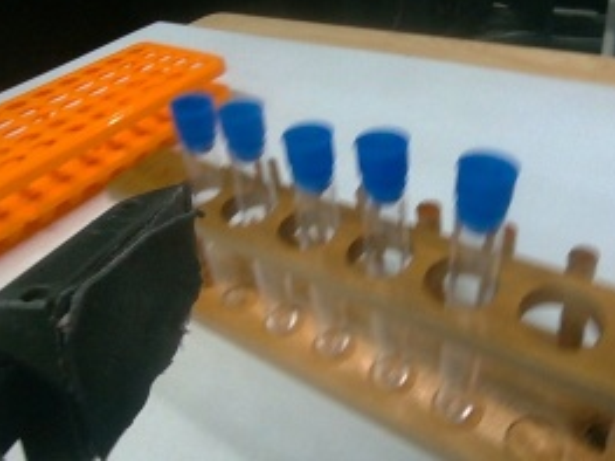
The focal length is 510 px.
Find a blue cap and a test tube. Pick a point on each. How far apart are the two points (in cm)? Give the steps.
Blue cap: pixel (379, 143), depth ≈ 14.8 cm
Test tube: pixel (487, 169), depth ≈ 13.3 cm
Gap in the image plane ≈ 2.9 cm
Depth gap = 14.8 - 13.3 = 1.5 cm
Distance = √(gap in the image plane² + depth gap²) = √(2.9² + 1.5²) = 3.3 cm
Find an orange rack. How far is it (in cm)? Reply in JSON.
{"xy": [1, 171], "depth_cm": 32.2}
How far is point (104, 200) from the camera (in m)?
0.367
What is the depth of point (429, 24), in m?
1.745
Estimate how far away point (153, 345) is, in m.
0.076
